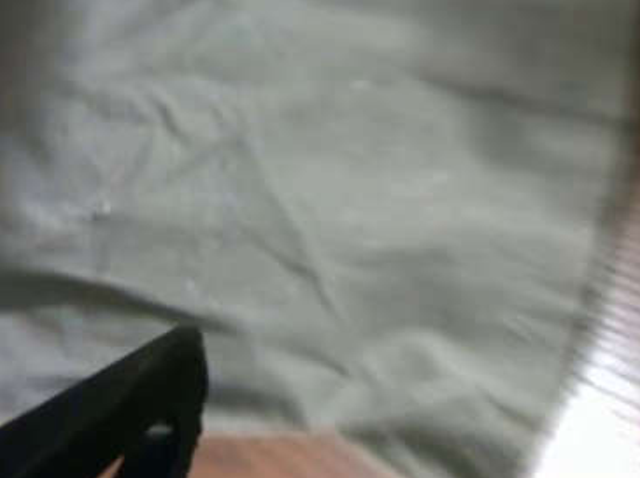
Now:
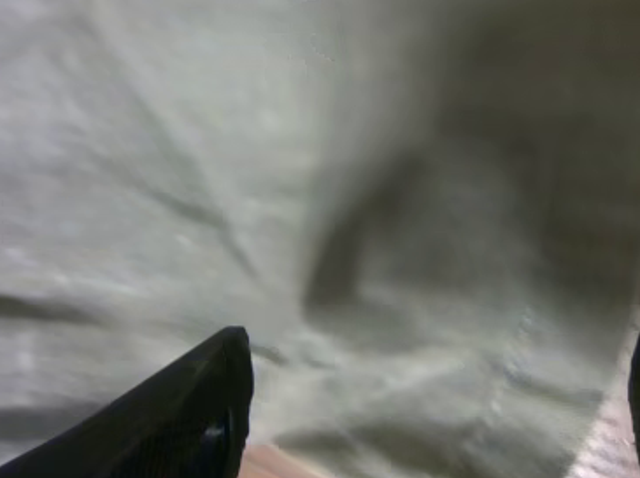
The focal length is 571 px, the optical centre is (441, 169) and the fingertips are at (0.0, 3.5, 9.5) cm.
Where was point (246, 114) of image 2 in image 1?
[336, 211]
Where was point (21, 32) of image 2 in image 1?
[206, 148]
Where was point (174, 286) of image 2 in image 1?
[282, 316]
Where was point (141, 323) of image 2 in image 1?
[259, 337]
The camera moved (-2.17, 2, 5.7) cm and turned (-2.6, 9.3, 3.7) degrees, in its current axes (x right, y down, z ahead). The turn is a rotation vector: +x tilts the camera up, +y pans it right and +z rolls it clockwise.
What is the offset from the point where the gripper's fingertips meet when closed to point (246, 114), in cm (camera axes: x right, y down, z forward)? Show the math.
Match in image 1: (336, 211)
Lens distortion: small
Corrected for the turn = (336, 211) rotated by (2.6, -9.3, -3.7) degrees = (239, 196)
Shift in y = 196 - 114 = 82 px
Pixels from centre = 196 - 169 = 27 px
Depth = (focal length * move down - pixels from centre * move ahead) / shift = (571 * 2 - 27 * 5.7) / 82 = (1142 - 153.9) / 82 = 988.1 / 82 = 12.1 cm
Right of the camera = (x - centre x) * depth / focal length = (246 - 441) * 12.1 / 571 = -4.1 cm
Down from the camera = (y - centre y) * depth / focal length = (114 - 169) * 12.1 / 571 = -1.2 cm
Offset = (right, down, depth) - fingertips = (-4.1, -1.2, 12.1) - (0.0, 3.5, 9.5) = (-4.1, -4.7, 2.6) cm
Between the fingers? no
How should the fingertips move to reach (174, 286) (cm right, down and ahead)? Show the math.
Match in image 1: (282, 316)
Lens distortion: small
Corrected for the turn = (282, 316) rotated by (2.6, -9.3, -3.7) degrees = (189, 310)
Shift in y = 310 - 286 = 24 px
Pixels from centre = 310 - 169 = 141 px
Depth = (focal length * move down - pixels from centre * move ahead) / shift = (571 * 2 - 141 * 5.7) / 24 = (1142 - 803.7) / 24 = 338.3 / 24 = 14.1 cm
Right of the camera = (x - centre x) * depth / focal length = (174 - 441) * 14.1 / 571 = -6.6 cm
Down from the camera = (y - centre y) * depth / focal length = (286 - 169) * 14.1 / 571 = 2.9 cm
Offset = (right, down, depth) - fingertips = (-6.6, 2.9, 14.1) - (0.0, 3.5, 9.5) = (-6.6, -0.6, 4.6) cm
Between the fingers? no
